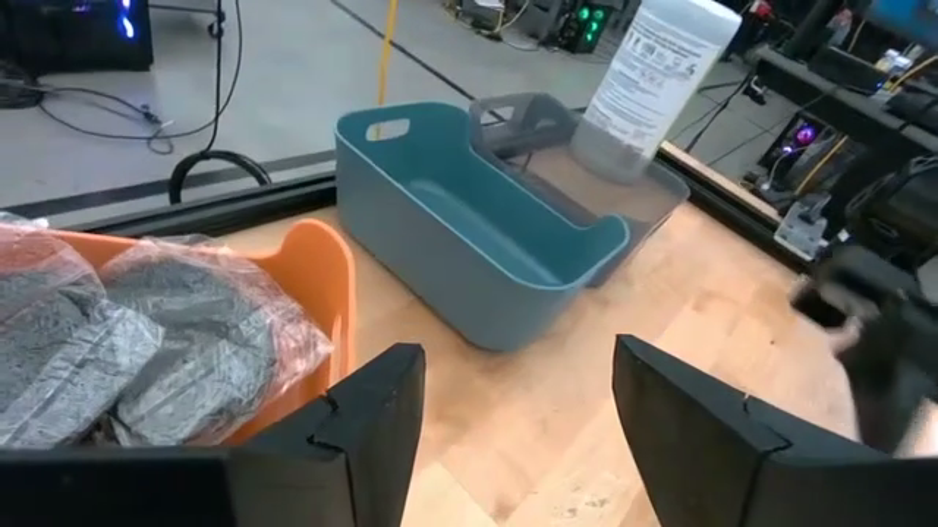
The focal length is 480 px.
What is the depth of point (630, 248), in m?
0.389
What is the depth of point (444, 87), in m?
2.894
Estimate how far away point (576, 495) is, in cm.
26.4
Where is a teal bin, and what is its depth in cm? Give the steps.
Location: (402, 191)
Endpoints: (336, 137), (572, 298)
Span in pixels = √((572 − 336)² + (298 − 137)²) = 286 px
Actual span ≈ 18.3 cm
Depth = focal length × actual span ÷ span in pixels = 480 × 18.3 ÷ 286 = 30.7 cm
